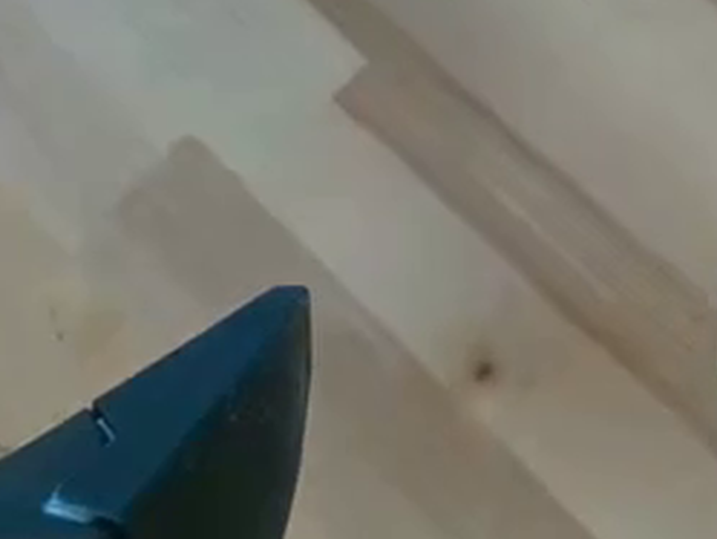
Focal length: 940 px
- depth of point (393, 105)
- About 231 mm
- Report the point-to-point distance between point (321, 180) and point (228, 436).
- About 156 mm
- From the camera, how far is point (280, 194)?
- About 234 mm
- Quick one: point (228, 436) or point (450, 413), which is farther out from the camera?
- Point (450, 413)
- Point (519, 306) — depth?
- About 224 mm
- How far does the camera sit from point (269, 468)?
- About 93 mm
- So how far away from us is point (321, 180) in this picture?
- About 233 mm
